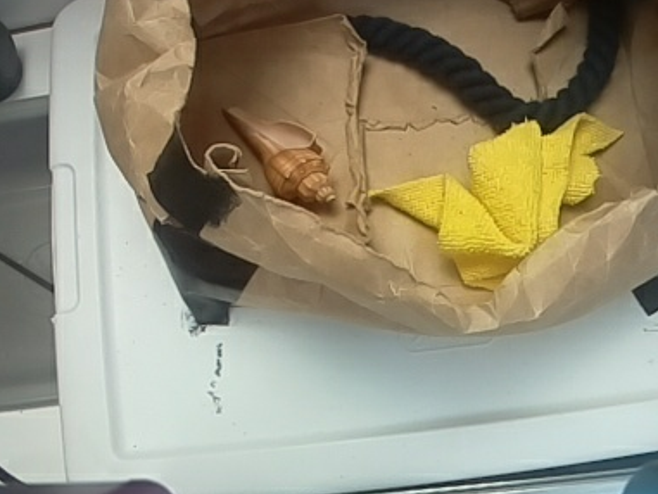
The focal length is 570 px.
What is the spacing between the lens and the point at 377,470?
27.0 centimetres

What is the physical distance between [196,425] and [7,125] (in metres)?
0.27

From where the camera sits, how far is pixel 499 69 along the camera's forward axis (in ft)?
1.01

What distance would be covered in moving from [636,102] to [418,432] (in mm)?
204

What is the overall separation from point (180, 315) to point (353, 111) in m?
0.14

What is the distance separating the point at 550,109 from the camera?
11.22 inches

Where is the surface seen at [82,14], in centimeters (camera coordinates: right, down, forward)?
(-15.0, -14.1, 36.6)

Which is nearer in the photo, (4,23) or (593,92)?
(593,92)

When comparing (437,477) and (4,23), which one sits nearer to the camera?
(437,477)

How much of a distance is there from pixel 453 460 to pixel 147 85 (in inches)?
8.26

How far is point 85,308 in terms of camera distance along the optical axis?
311 millimetres

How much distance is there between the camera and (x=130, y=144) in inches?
7.75

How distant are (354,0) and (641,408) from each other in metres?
0.26

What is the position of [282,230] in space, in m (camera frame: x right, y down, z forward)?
(-0.014, -0.005, 0.177)

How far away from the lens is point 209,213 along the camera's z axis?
0.610 ft

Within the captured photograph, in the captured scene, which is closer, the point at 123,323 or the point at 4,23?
the point at 123,323

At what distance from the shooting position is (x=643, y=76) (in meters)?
0.28

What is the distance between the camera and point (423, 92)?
310 millimetres

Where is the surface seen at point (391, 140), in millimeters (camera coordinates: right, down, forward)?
(32, -56, 306)

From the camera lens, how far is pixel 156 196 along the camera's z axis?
19.1 centimetres

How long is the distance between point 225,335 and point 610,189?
0.21 m
